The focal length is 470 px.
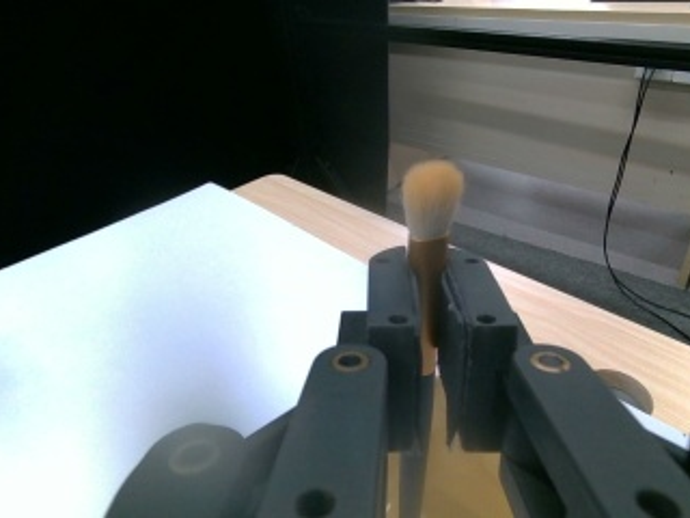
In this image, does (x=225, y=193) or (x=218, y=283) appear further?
(x=225, y=193)

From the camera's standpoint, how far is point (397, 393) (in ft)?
0.262

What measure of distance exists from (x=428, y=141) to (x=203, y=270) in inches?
55.12

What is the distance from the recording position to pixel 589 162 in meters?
1.327

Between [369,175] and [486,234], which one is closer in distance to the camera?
[369,175]

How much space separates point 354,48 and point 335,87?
149 millimetres

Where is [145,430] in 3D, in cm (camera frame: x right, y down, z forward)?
(-13.5, 11.7, 33.0)

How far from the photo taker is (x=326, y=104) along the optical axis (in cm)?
145.5

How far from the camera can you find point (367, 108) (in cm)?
134.6

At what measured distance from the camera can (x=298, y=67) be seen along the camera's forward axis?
1.470 m

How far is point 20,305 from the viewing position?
0.470 m

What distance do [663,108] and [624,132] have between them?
0.359 feet

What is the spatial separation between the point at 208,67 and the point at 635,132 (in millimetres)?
1178

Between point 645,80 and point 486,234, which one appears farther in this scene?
point 486,234

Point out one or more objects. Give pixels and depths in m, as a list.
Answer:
- makeup brush (430, 221): 0.092 m

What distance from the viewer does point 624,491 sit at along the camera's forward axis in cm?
4.5

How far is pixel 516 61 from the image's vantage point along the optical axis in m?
1.340

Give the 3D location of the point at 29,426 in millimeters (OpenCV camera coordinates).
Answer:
(-222, 118, 347)
